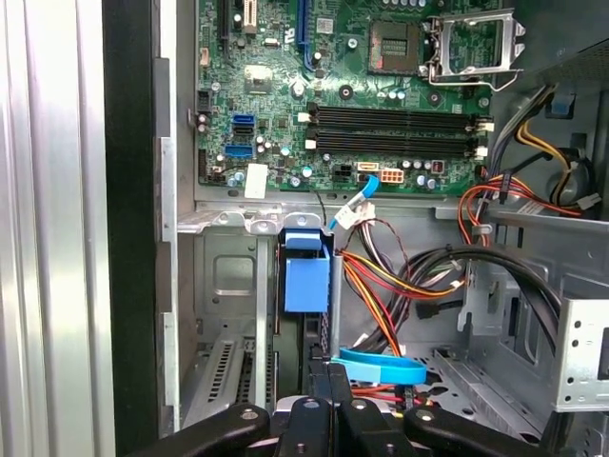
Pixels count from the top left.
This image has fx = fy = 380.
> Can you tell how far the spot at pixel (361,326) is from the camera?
13.7 inches
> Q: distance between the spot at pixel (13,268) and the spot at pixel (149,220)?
9.9 inches
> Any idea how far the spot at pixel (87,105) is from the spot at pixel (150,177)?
8.3 inches
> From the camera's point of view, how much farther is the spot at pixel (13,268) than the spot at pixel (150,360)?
6.2 inches
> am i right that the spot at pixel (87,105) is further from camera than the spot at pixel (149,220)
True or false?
true
